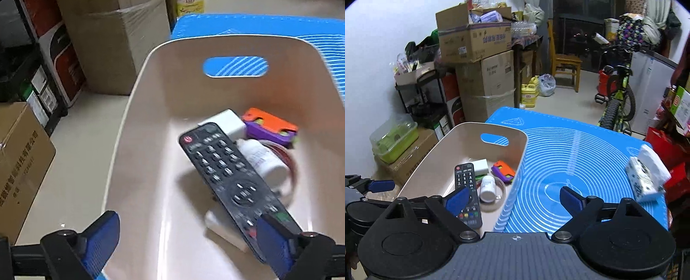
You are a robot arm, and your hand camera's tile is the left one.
**The bin located at [130, 121] and the black remote located at [232, 180]: distance, in m? No need to be exact.**
around 0.11 m

**The surface at [51, 30] and the surface at [18, 1]: distance, in m? No need to be exact.**
around 0.19 m

**The surface at [301, 88] and the surface at [30, 197]: distance, in m? No need to be exact.**
around 0.88 m

**The surface at [274, 124] and the surface at [167, 146]: distance, in m? No need to be exact.**
around 0.14 m

**How far from the camera would you say the bin located at [130, 121] is, in m? No need to be exact.**
around 0.30 m

**Tell me the distance from the viewpoint to the black remote located at [232, 180]. (Unit: m) No need to be exact.**
around 0.30 m

